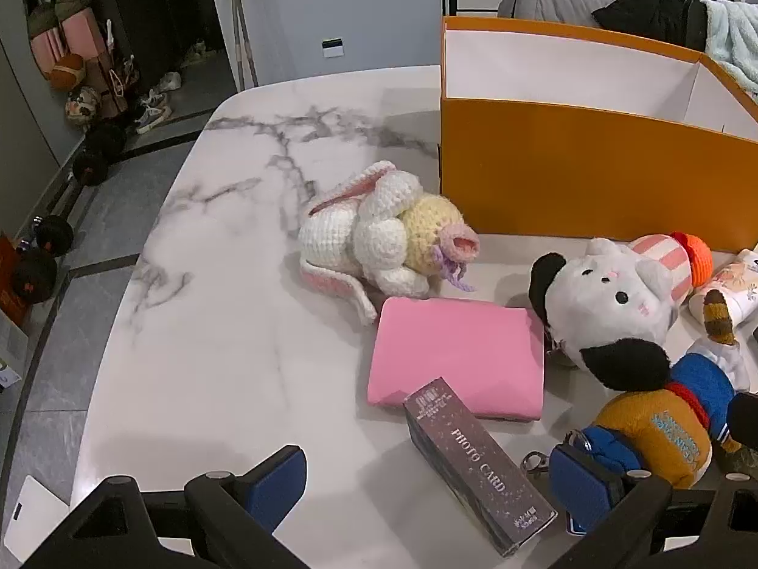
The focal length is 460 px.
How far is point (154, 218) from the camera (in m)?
1.51
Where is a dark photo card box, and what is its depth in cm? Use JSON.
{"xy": [479, 465], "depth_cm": 19.1}
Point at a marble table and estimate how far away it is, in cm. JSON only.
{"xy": [217, 314], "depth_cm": 31.2}
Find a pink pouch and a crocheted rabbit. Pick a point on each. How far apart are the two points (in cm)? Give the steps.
Pink pouch: pixel (461, 355), depth: about 26.2 cm
Crocheted rabbit: pixel (382, 235), depth: about 26.1 cm
Difference across the image: about 8.4 cm
Depth difference = 26.2 - 26.1 = 0.1 cm
Distance = sqrt(difference across the image^2 + depth difference^2) = sqrt(8.4^2 + 0.1^2) = 8.4 cm
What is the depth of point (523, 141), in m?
0.27
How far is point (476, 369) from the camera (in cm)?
25.8
